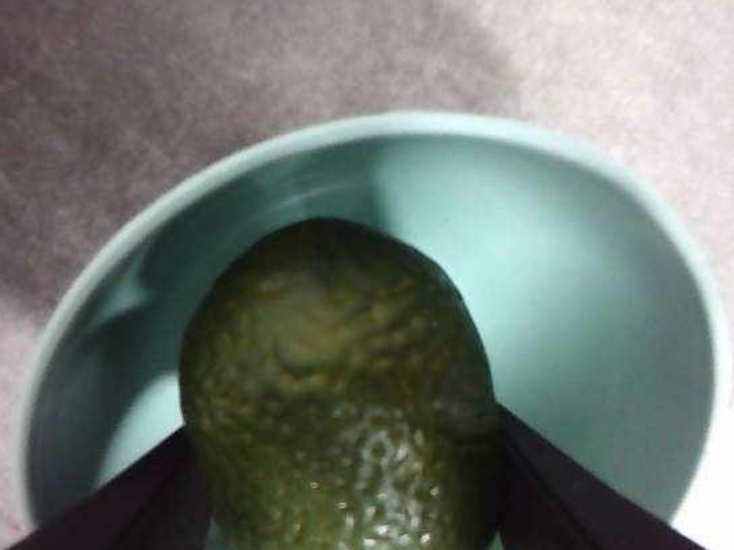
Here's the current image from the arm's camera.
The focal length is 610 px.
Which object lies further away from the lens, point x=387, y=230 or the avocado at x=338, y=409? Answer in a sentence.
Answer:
Measured from the camera, the farther of point x=387, y=230 and the avocado at x=338, y=409 is point x=387, y=230.
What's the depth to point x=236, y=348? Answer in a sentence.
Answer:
Measured from the camera, point x=236, y=348 is 9.0 cm away.
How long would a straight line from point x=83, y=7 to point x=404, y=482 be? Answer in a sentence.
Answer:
The 3D distance between point x=83, y=7 and point x=404, y=482 comes to 10.7 cm.
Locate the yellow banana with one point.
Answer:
I'd need a view that shows the yellow banana, and this one doesn't.
